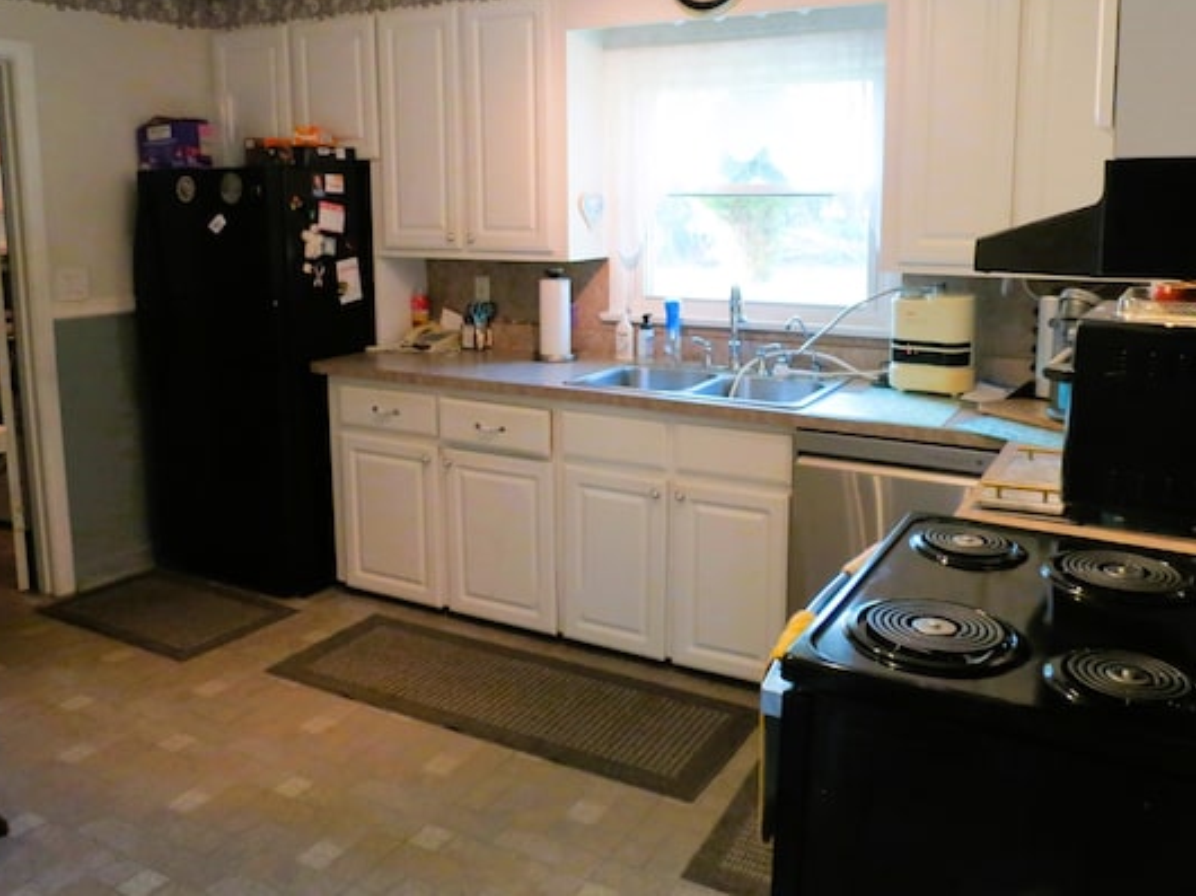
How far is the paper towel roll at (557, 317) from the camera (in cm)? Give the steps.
Edge pixels: (555, 275), (555, 362)
Physical size ≈ 31.2 cm
Size in the image = 362 − 275 = 87 px
Focal length ≈ 980 px
Depth = focal length × physical size ÷ size in the image = 980 × 31.2 ÷ 87 = 351.4 cm
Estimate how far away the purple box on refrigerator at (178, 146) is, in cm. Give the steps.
Edge pixels: (135, 142), (209, 142)
Physical size ≈ 28.9 cm
Size in the image = 209 − 135 = 74 px
Depth = focal length × physical size ÷ size in the image = 980 × 28.9 ÷ 74 = 382.7 cm
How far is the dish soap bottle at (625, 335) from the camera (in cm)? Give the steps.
Edge pixels: (624, 310), (624, 361)
Physical size ≈ 18.7 cm
Size in the image = 361 − 310 = 51 px
Depth = focal length × physical size ÷ size in the image = 980 × 18.7 ÷ 51 = 359.3 cm
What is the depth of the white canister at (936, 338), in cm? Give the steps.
Edge pixels: (933, 292), (933, 395)
Physical size ≈ 30.2 cm
Size in the image = 395 − 292 = 103 px
Depth = focal length × physical size ÷ size in the image = 980 × 30.2 ÷ 103 = 287.3 cm
